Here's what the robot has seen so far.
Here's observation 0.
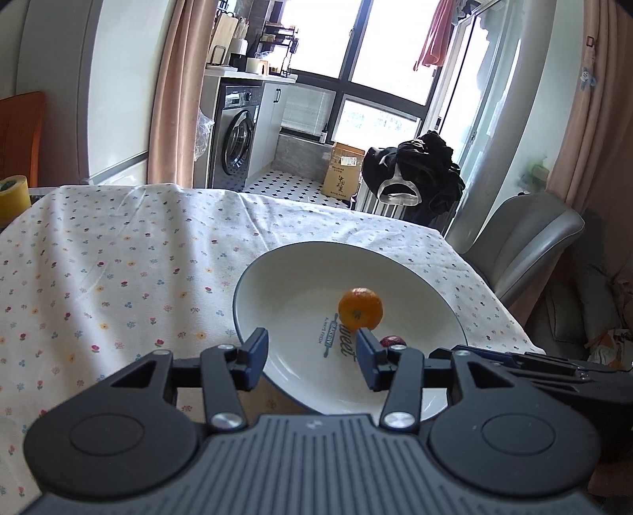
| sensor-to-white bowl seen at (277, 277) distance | 27 centimetres |
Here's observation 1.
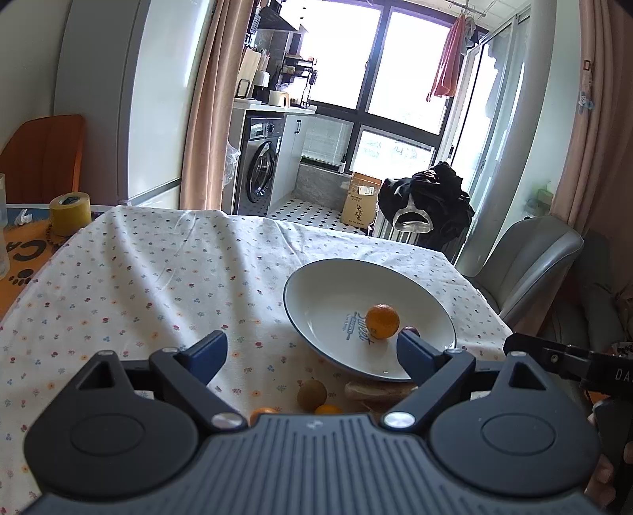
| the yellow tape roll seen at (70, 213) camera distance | 36 centimetres |
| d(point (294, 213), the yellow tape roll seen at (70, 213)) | 230 centimetres |
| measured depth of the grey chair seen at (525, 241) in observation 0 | 90 centimetres |
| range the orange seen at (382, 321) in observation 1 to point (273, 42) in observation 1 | 303 centimetres |
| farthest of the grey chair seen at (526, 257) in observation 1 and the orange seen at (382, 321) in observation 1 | the grey chair |
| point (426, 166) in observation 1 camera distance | 266 centimetres |
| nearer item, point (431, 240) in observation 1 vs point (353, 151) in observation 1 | point (431, 240) in observation 1 |
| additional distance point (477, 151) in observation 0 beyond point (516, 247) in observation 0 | 32 centimetres |
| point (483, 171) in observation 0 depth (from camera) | 109 centimetres |
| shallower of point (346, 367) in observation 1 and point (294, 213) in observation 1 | point (346, 367) in observation 1 |
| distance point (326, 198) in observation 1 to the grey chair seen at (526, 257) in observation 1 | 216 centimetres |
